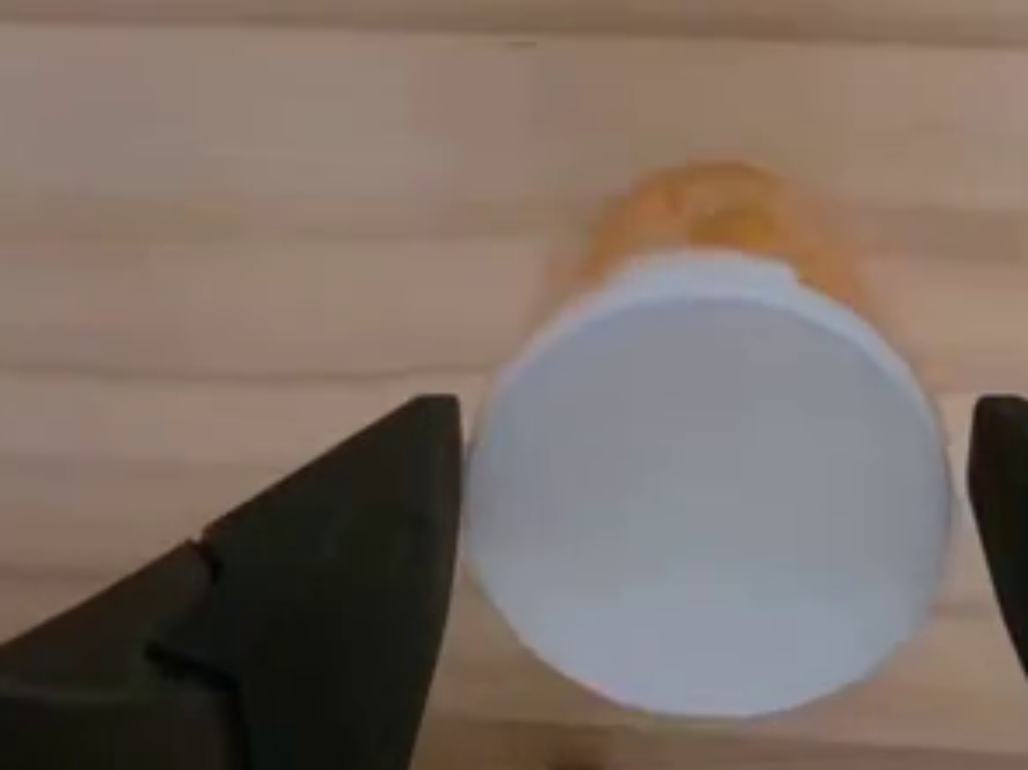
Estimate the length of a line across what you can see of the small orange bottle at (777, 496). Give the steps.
Real size ≈ 4.6 cm
Endpoints: (530, 335), (936, 599)
Size in pixels = sqrt((936 - 530)^2 + (599 - 335)^2) = 484 px
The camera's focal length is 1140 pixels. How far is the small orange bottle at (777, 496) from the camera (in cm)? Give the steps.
Distance = focal length * real size / size in pixels = 1140 * 4.6 / 484 = 10.8 cm
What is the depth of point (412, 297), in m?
0.176
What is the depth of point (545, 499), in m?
0.107
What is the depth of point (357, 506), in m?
0.080
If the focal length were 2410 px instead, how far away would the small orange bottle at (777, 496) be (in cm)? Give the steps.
Distance = focal length * real size / size in pixels = 2410 * 4.6 / 484 = 22.9 cm
